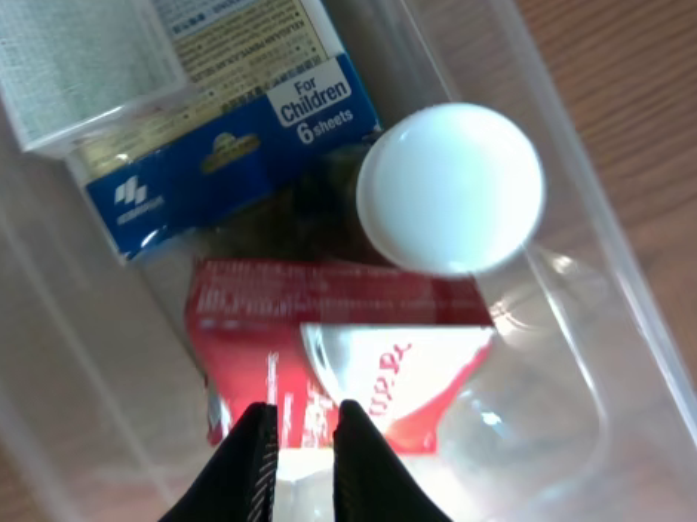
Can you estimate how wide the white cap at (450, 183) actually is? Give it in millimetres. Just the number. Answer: 32
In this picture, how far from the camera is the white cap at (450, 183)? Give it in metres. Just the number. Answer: 0.082
